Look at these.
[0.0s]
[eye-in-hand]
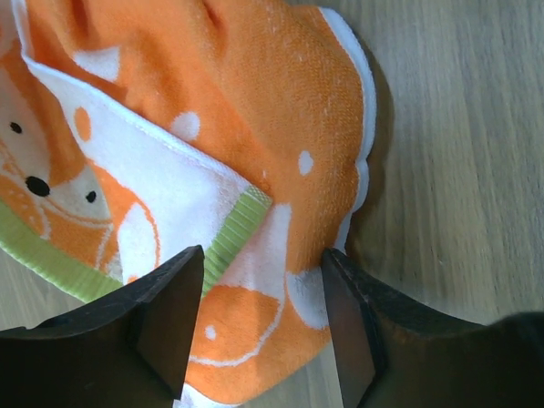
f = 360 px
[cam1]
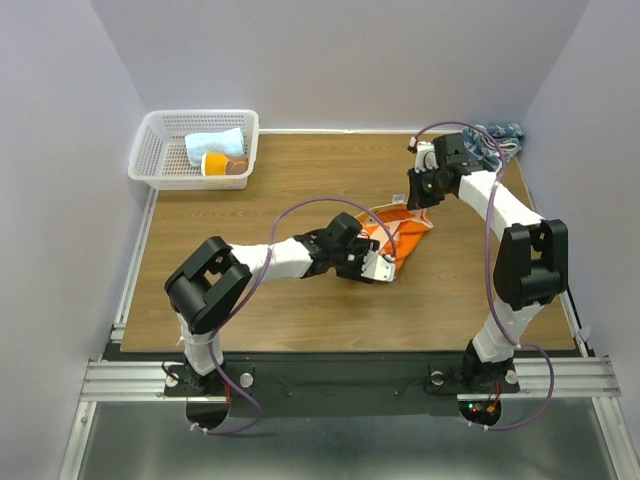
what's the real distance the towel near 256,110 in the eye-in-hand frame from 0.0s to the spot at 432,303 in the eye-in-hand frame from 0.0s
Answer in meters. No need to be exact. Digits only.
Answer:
0.11
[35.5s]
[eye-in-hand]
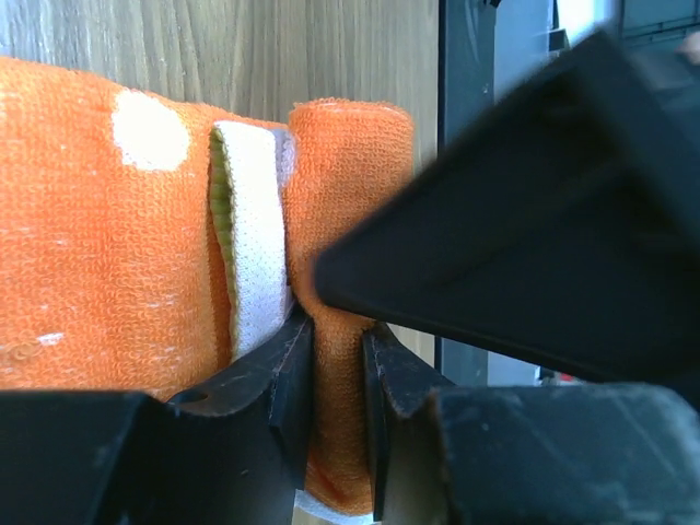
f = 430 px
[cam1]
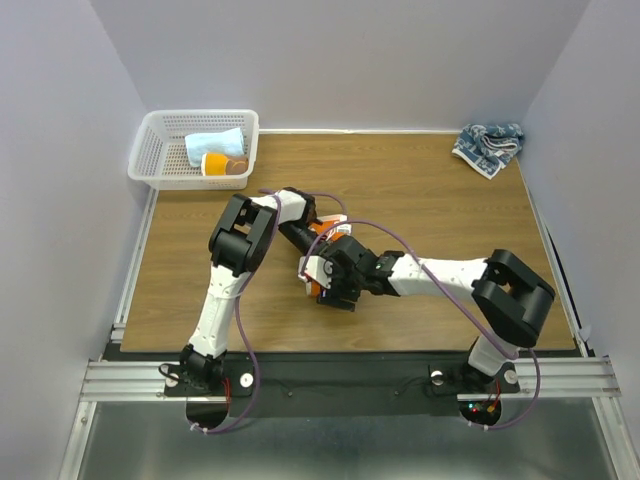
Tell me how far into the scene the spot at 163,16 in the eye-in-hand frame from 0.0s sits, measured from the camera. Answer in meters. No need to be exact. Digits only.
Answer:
0.16
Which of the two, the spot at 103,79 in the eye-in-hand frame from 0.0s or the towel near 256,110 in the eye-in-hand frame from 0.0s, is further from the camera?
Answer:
spot at 103,79 in the eye-in-hand frame from 0.0s
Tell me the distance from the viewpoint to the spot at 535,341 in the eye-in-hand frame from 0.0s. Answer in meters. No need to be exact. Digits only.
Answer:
0.03
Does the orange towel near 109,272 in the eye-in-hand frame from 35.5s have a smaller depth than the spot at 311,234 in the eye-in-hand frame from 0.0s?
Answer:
Yes
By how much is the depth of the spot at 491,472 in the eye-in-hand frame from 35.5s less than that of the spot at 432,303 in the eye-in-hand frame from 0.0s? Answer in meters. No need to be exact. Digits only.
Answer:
0.11
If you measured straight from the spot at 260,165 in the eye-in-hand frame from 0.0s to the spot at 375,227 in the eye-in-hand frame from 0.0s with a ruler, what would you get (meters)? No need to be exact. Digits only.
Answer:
0.06
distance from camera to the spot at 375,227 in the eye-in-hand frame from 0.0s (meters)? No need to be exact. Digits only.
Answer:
0.15
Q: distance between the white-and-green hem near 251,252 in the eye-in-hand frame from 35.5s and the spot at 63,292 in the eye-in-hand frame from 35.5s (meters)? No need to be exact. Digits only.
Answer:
0.04
